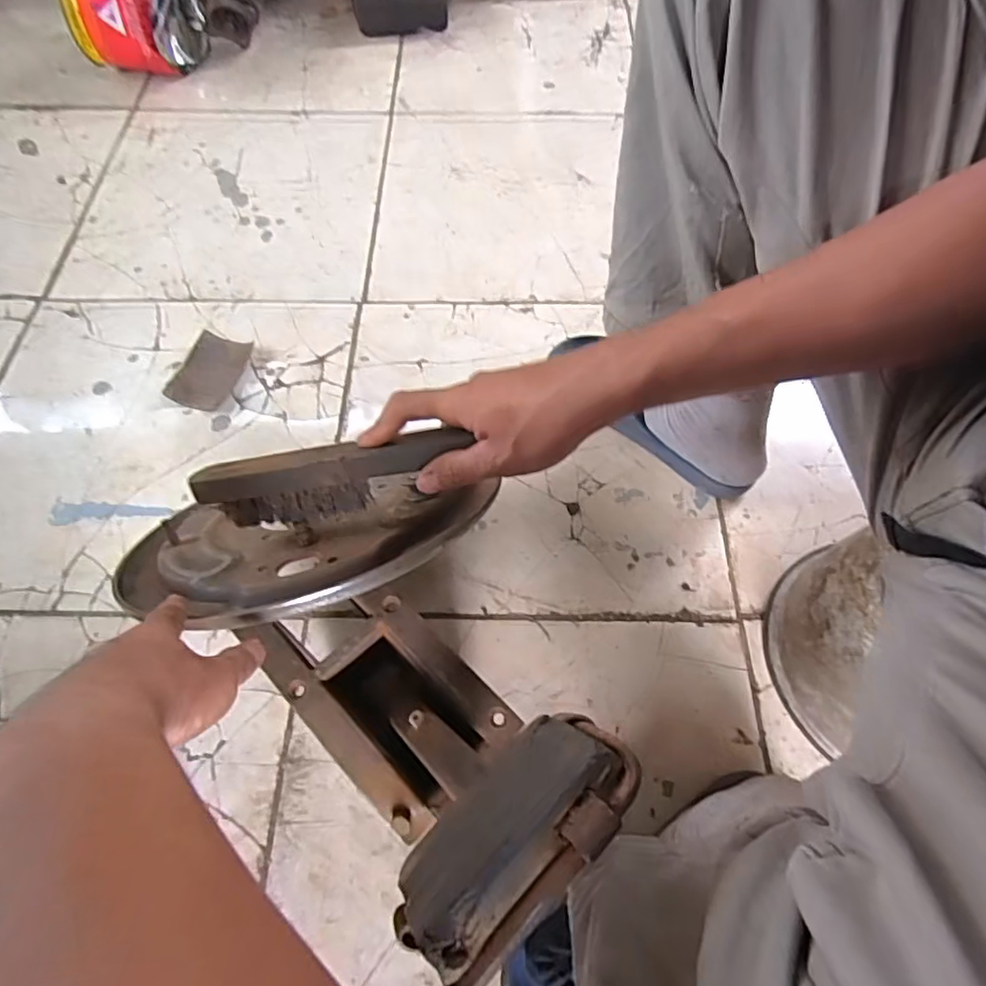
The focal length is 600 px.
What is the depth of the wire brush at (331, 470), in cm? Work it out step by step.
Opposite edges: (189, 488), (475, 440)
Actual span across the line of sight ~ 19.0 cm
Apparent span = sqrt((475 - 189)**2 + (488 - 440)**2) = 290 px
Distance from the camera = focal length * actual span / apparent span = 600 * 19.0 / 290 = 39.3 cm
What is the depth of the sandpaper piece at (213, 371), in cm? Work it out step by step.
Opposite edges: (228, 339), (188, 408)
Actual span across the line of sight ~ 9.3 cm
Apparent span = sqrt((228 - 188)**2 + (408 - 339)**2) = 80 px
Distance from the camera = focal length * actual span / apparent span = 600 * 9.3 / 80 = 69.8 cm
